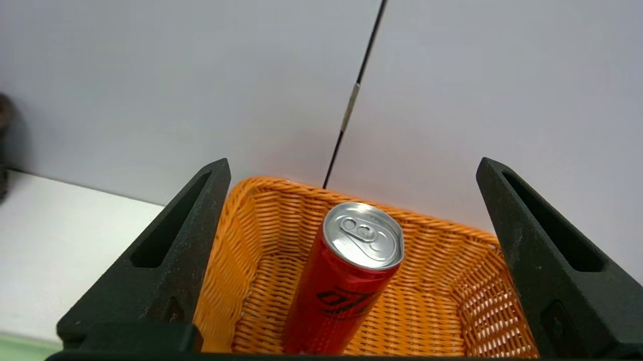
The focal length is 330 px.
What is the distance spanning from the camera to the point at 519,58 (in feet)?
0.78

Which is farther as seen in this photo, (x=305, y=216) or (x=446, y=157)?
(x=305, y=216)

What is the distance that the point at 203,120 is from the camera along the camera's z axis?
0.30 m

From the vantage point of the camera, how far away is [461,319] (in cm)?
34.4

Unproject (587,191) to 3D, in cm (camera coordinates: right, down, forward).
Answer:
(25.3, 0.8, 31.0)

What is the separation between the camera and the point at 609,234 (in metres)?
0.34

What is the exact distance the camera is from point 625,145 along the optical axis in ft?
0.90

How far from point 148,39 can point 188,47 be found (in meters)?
0.03

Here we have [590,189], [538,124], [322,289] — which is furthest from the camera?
[590,189]

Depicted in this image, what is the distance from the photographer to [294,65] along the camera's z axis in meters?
0.26

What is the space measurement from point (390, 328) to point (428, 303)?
0.06 meters

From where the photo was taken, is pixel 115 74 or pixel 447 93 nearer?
pixel 447 93

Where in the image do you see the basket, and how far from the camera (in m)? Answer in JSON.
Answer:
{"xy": [452, 300], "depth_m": 0.360}

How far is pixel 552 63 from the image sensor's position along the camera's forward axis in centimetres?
23.6

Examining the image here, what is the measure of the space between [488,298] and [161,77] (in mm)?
375

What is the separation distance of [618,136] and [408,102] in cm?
17.9

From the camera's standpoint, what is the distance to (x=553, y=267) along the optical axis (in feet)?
0.25

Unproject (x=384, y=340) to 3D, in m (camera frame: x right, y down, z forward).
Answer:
(0.057, 0.152, 0.312)

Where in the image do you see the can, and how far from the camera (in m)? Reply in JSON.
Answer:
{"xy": [346, 281], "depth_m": 0.193}
